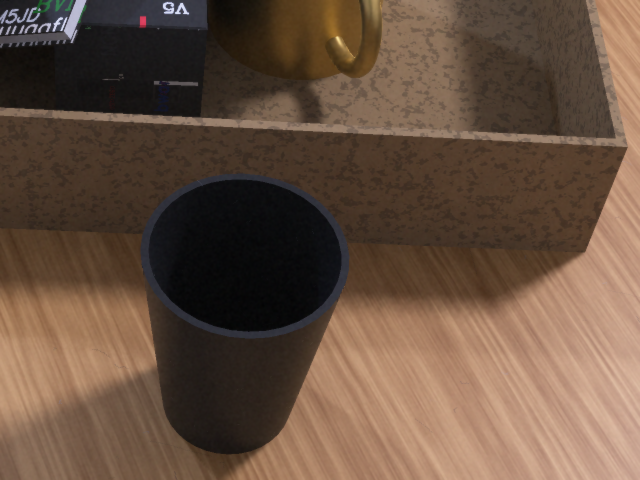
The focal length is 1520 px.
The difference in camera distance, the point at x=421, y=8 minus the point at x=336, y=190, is one hundred thirty-three millimetres.
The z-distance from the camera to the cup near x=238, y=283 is six hundred thirty-six millimetres.
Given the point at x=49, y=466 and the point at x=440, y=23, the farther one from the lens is the point at x=440, y=23.
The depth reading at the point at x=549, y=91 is seven hundred eighty-four millimetres.
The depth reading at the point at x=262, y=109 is seven hundred fifty-five millimetres.
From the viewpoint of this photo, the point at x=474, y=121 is seven hundred sixty-seven millimetres away.
